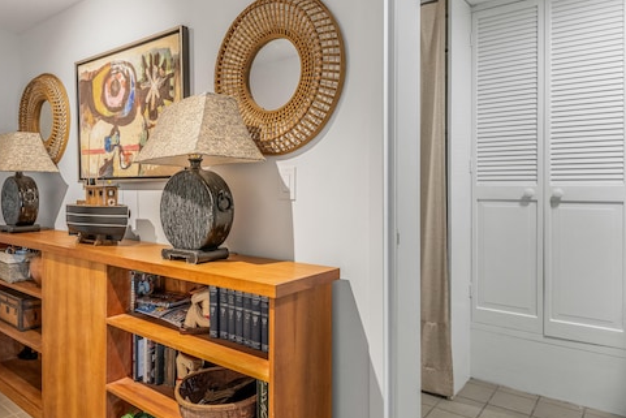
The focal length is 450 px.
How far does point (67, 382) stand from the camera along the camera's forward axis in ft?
7.00

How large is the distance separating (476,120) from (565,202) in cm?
73

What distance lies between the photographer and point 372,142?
1552mm

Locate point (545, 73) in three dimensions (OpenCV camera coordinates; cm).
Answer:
(136, -79, 260)

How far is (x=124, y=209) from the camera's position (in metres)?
2.12

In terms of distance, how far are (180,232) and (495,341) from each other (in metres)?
2.12

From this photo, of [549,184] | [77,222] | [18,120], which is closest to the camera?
[77,222]

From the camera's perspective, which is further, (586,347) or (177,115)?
(586,347)

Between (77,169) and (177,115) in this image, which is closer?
(177,115)

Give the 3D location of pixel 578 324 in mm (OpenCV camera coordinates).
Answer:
(1515, 661, 2513)

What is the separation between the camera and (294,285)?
1398 mm

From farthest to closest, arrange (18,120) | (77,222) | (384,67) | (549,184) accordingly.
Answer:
(18,120) > (549,184) > (77,222) > (384,67)

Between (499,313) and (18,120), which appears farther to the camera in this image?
(18,120)

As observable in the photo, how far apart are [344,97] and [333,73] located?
9 centimetres

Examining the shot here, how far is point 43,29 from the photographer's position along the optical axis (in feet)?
10.2

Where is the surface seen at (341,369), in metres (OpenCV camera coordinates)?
(0.11, 0.59, 1.62)

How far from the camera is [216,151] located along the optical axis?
157 cm

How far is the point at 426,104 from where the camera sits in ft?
8.67

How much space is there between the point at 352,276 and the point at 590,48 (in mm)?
1986

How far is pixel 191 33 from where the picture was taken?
214 centimetres

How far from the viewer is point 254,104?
187 centimetres

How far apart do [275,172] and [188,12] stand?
95 centimetres

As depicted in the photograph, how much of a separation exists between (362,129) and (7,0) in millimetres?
2577
